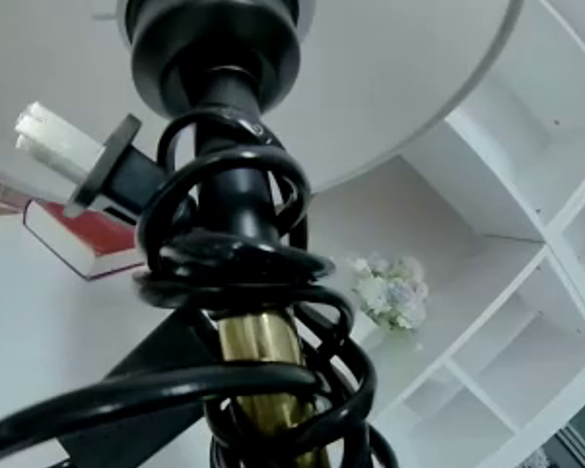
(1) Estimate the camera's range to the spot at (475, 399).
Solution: about 0.542 metres
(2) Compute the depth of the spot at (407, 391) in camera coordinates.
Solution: about 0.403 metres
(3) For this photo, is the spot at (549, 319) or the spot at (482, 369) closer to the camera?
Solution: the spot at (549, 319)
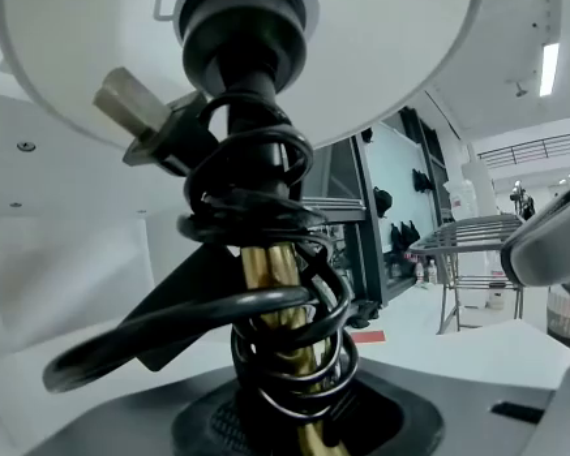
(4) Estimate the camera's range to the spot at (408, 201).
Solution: about 1.803 metres
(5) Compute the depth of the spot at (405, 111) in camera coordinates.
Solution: about 2.239 metres
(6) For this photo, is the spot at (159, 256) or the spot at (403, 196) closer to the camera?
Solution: the spot at (159, 256)
